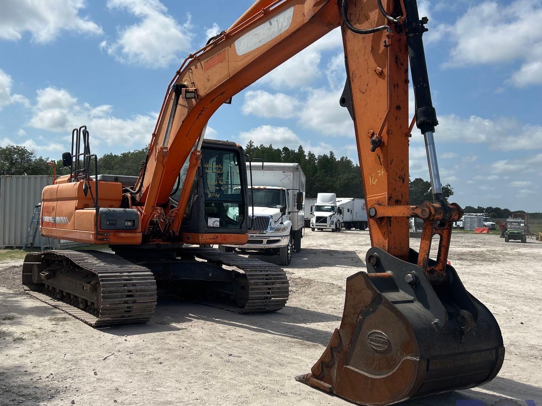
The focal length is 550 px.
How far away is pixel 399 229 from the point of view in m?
5.15

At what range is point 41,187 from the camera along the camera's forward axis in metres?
22.1

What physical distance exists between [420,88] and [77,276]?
6.59 meters

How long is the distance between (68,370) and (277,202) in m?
13.3

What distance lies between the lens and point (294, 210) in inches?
769

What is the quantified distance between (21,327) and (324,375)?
15.9 feet

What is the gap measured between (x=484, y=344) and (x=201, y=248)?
22.0 ft

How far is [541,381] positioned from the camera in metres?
6.18

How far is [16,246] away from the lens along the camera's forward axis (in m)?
21.7

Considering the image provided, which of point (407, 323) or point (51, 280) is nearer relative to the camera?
point (407, 323)

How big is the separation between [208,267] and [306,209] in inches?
1762

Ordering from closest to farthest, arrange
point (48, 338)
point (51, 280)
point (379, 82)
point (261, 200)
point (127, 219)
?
1. point (379, 82)
2. point (48, 338)
3. point (127, 219)
4. point (51, 280)
5. point (261, 200)

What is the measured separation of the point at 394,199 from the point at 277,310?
4.88 meters

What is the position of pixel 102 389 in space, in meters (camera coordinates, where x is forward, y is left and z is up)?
(5.25, 1.60, -1.78)

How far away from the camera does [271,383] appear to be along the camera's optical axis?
5.60m

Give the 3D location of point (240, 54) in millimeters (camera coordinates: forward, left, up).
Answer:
(7359, 416, 2004)

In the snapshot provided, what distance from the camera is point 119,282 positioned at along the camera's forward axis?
787 centimetres

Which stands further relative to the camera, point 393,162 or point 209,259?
point 209,259

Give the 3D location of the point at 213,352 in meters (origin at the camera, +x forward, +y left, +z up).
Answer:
(6.70, 0.70, -1.80)

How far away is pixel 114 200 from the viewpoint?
30.8 feet

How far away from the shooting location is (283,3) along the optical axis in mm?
6616

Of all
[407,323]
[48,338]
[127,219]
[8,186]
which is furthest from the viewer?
[8,186]

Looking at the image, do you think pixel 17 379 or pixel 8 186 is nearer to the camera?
pixel 17 379
